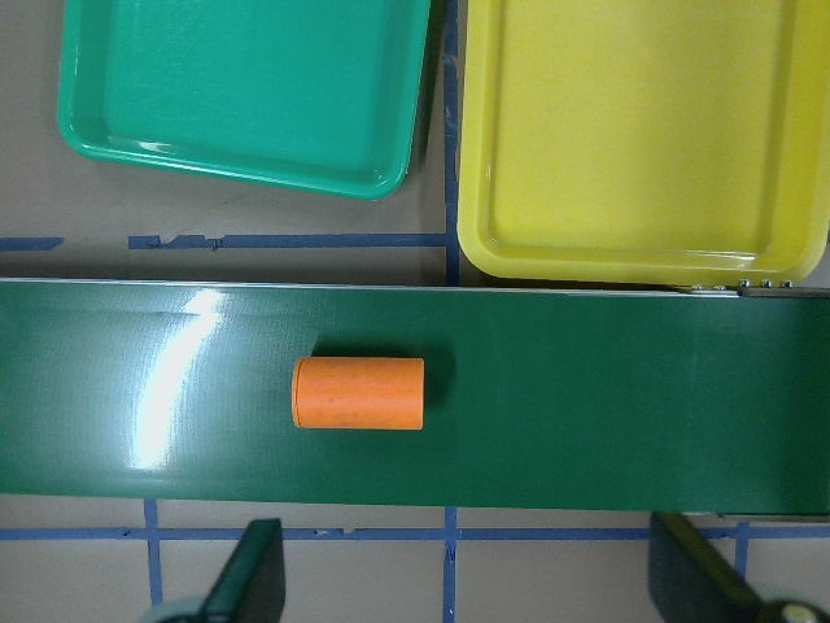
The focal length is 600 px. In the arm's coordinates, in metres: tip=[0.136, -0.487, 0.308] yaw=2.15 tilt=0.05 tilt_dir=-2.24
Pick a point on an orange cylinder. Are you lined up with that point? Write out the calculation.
Orange cylinder: pixel (339, 392)
Going straight down, the gripper lands at: (442, 373)
Gap right in the image ≈ -0.063 m
Gap up in the image ≈ -0.004 m
Image right, in the arm's axes = (cos(yaw), sin(yaw)) = (cos(2.15), sin(2.15)) = (-0.547, 0.837)
Image up, in the arm's axes = (-sin(yaw), cos(yaw)) = (-0.837, -0.547)
Move = gap right × image right + gap up × image up = -0.063 × (-0.547, 0.837) + (-0.004) × (-0.837, -0.547) = (0.038, -0.051) m
New position = tip + move = (0.136, -0.487) + (0.038, -0.051) = (0.174, -0.538) m
Length of the move = √(0.038² + (-0.051)²) = 0.064 m
Lined up (within 0.02 m)? 0.064 ≥ 0.02, so no
